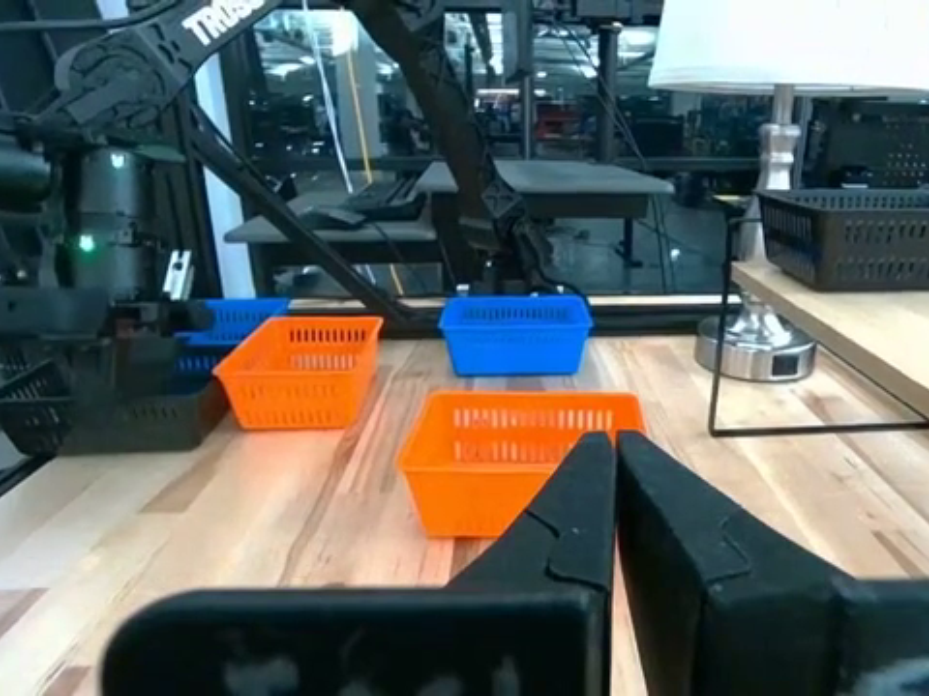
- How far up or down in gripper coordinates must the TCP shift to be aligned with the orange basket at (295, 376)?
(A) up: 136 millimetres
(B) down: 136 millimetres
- B
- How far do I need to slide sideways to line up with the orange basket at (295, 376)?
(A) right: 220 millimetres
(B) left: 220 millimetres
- B
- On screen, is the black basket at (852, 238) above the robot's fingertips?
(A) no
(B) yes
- B
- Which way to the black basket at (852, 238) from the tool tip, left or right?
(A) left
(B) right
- B
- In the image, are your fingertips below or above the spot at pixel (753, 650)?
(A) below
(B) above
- B
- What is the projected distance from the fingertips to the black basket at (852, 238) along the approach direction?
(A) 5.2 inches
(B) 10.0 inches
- B
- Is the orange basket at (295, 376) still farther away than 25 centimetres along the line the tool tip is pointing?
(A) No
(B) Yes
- B
